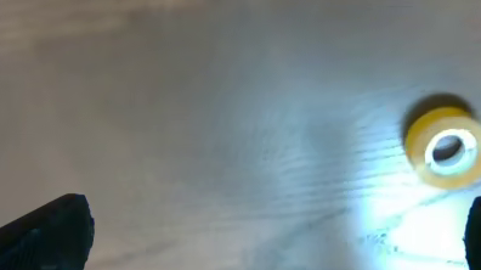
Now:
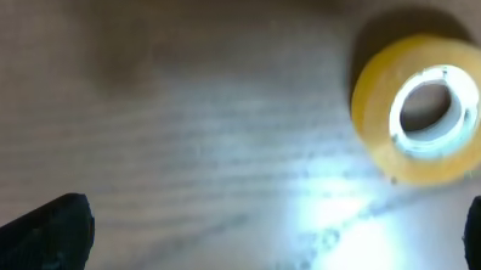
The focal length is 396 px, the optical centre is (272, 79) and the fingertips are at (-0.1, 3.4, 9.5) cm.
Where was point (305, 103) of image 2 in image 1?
[379, 146]
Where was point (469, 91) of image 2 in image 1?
[470, 140]
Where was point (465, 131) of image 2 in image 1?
[469, 161]
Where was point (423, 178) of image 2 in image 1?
[446, 186]
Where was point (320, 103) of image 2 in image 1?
[388, 146]
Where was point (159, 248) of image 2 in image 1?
[299, 227]
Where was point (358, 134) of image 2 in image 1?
[410, 163]
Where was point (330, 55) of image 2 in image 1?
[392, 120]
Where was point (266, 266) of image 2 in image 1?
[361, 236]
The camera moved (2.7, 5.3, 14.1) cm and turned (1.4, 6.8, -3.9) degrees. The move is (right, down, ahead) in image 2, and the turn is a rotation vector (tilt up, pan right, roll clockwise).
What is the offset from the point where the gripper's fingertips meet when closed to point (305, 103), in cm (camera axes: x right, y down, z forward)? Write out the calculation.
In image 1: (379, 146)
Lens distortion: small
Corrected for the turn = (379, 146) rotated by (-1.4, -6.8, 3.9) degrees = (325, 160)
Shift in y = 160 - 103 = 57 px
Pixels from centre = 160 - 79 = 81 px
Depth = (focal length · move down - pixels from centre · move ahead) / shift = (396 · 5.3 - 81 · 14.1) / 57 = (2098.8 - 1142.1) / 57 = 956.7 / 57 = 16.8 cm
Right of the camera = (x - centre x) · depth / focal length = (305 - 272) · 16.8 / 396 = 1.4 cm
Down from the camera = (y - centre y) · depth / focal length = (103 - 79) · 16.8 / 396 = 1.0 cm
From the fingertips = (right, down, depth) - fingertips = (1.4, 1.0, 16.8) - (-0.1, 3.4, 9.5) = (1.5, -2.4, 7.3) cm
If I closed now, would that point be between the fingertips? no
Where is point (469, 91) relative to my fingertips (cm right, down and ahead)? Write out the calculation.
In image 1: (470, 140)
Lens distortion: small
Corrected for the turn = (470, 140) rotated by (-1.4, -6.8, 3.9) degrees = (410, 158)
Shift in y = 158 - 91 = 67 px
Pixels from centre = 158 - 79 = 79 px
Depth = (focal length · move down - pixels from centre · move ahead) / shift = (396 · 5.3 - 79 · 14.1) / 67 = (2098.8 - 1113.9) / 67 = 984.9 / 67 = 14.7 cm
Right of the camera = (x - centre x) · depth / focal length = (469 - 272) · 14.7 / 396 = 7.3 cm
Down from the camera = (y - centre y) · depth / focal length = (91 - 79) · 14.7 / 396 = 0.4 cm
From the fingertips = (right, down, depth) - fingertips = (7.3, 0.4, 14.7) - (-0.1, 3.4, 9.5) = (7.4, -3.0, 5.2) cm
If I closed now, would that point be between the fingertips? no
